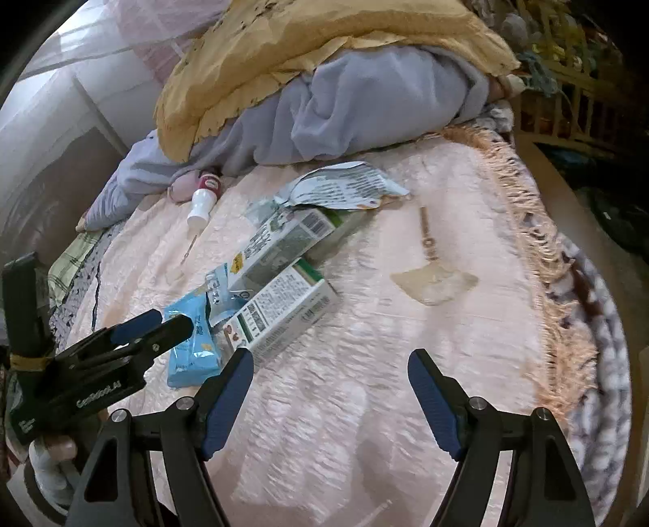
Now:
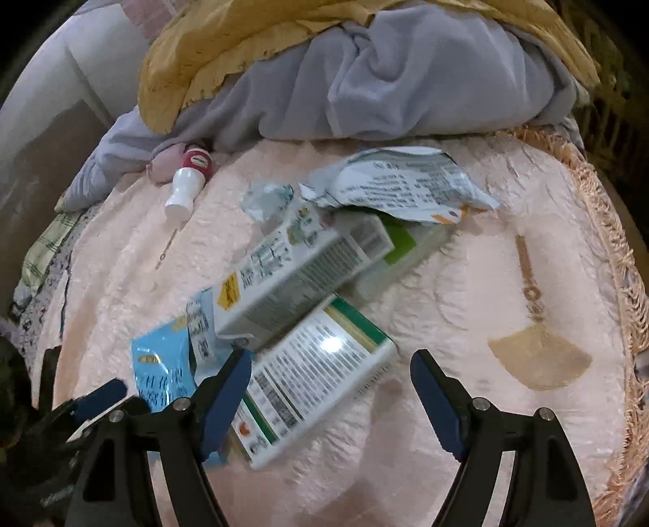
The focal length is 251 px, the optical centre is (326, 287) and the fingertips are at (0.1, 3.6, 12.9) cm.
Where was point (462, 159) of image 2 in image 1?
[390, 163]
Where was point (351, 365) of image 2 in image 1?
[300, 291]
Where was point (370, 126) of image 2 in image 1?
[320, 151]
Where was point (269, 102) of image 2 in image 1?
[258, 138]
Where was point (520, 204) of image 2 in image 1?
[426, 186]
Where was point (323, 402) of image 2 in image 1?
[281, 314]
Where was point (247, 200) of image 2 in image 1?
[247, 210]
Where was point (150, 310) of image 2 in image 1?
[177, 291]
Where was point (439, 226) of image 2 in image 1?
[359, 209]
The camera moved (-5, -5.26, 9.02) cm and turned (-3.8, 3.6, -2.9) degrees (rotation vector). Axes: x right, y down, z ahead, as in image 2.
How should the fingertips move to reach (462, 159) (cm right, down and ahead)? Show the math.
Match in image 1: (390, 163)
Lens distortion: too large to triangulate
Depth by eye ≈ 17.5 cm
Right of the camera ≈ 11.9 cm
Down from the camera ≈ -11.2 cm
From the fingertips = (right, down, depth) − fingertips = (11.9, -11.2, 17.5) − (0.1, 3.6, 12.9) = (11.8, -14.8, 4.6) cm
Between the fingers? no
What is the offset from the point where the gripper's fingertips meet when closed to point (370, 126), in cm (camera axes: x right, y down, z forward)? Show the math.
Match in image 1: (320, 151)
Lens distortion: too large to triangulate
Depth by eye ≈ 16.5 cm
Right of the camera ≈ 3.5 cm
Down from the camera ≈ -12.7 cm
From the fingertips = (right, down, depth) − fingertips = (3.5, -12.7, 16.5) − (0.1, 3.6, 12.9) = (3.4, -16.3, 3.6) cm
Between the fingers? no
